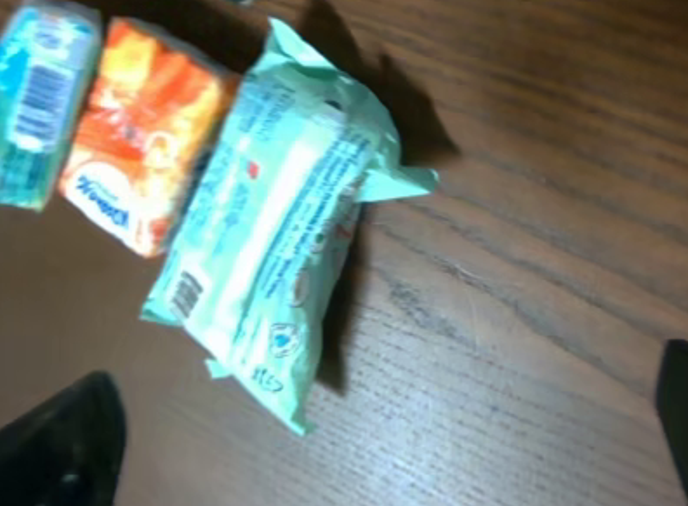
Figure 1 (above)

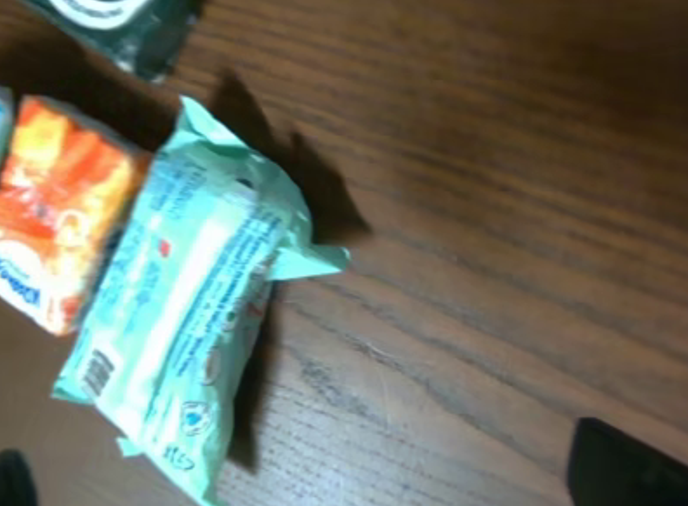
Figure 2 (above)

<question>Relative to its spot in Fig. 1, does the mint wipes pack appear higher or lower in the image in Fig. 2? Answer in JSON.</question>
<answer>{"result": "lower"}</answer>
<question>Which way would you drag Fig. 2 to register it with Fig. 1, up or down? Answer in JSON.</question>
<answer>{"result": "up"}</answer>
